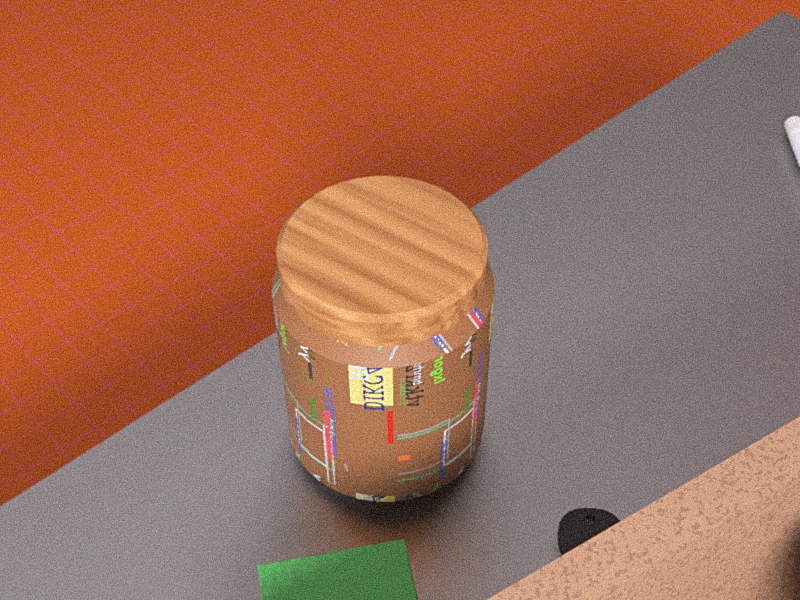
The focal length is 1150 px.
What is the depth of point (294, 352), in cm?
38.3
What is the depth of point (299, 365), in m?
0.385
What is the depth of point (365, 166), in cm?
155.0
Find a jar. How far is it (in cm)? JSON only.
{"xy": [384, 335], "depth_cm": 36.0}
